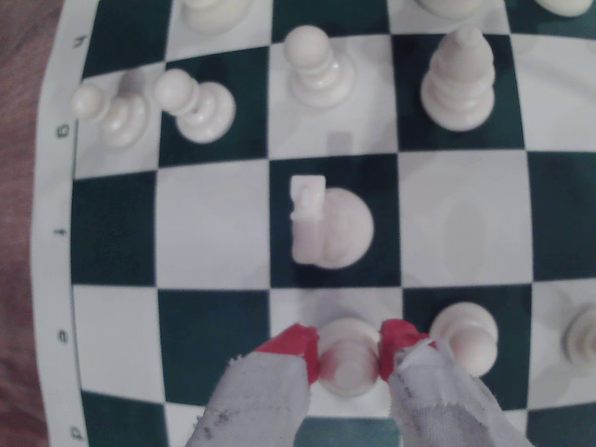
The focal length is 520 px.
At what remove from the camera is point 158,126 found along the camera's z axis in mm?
158

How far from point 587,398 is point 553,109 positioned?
88 mm

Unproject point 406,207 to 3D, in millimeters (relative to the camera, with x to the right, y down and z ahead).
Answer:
(30, -4, 139)

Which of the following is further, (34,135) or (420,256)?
(34,135)

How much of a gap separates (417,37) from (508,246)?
6.8cm

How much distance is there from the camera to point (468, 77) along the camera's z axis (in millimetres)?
108

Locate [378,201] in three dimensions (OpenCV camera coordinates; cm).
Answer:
(2.2, -0.6, 14.1)

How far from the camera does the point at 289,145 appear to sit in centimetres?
14.8

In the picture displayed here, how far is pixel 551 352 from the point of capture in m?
0.126

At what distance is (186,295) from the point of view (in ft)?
0.495

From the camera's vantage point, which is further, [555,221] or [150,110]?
[150,110]

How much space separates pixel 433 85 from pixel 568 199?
0.166ft

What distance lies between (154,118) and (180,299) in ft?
0.195

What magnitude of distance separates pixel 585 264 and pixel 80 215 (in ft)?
0.534

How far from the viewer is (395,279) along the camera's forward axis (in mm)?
138

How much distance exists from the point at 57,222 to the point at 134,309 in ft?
0.150

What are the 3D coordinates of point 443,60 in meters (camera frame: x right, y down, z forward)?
(0.033, -0.038, 0.109)

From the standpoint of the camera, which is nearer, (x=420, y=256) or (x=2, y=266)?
(x=420, y=256)

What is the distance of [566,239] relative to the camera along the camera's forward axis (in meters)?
0.127

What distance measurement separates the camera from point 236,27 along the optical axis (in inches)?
6.13

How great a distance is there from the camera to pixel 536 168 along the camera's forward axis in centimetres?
13.1
